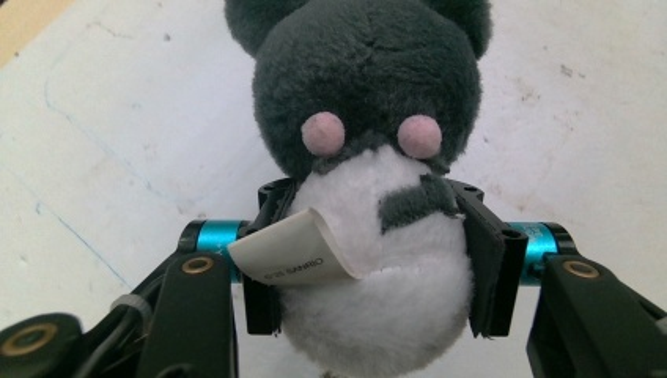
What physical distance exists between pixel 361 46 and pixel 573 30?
24.1 cm

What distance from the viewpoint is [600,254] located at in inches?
7.55

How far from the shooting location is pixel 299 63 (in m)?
0.068

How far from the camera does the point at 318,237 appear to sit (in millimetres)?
66

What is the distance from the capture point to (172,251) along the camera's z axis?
21.2cm

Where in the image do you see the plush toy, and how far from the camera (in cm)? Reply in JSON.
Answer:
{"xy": [370, 158], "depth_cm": 7.3}

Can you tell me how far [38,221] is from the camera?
22.5 cm

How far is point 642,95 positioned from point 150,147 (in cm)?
32.3

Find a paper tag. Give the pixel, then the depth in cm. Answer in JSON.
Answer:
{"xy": [291, 252], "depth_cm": 6.9}

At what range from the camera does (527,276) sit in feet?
0.259

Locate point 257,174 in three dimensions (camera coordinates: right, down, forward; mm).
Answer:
(-50, -10, 222)

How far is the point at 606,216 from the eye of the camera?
0.197m

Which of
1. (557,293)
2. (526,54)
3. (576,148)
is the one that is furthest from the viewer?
(526,54)

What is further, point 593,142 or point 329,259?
point 593,142

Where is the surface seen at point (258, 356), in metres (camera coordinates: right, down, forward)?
(-0.042, 0.095, 0.192)

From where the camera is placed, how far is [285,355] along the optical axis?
19.1 cm

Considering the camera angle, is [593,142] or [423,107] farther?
[593,142]

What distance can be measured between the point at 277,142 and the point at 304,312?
0.038 m

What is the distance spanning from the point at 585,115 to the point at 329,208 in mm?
219
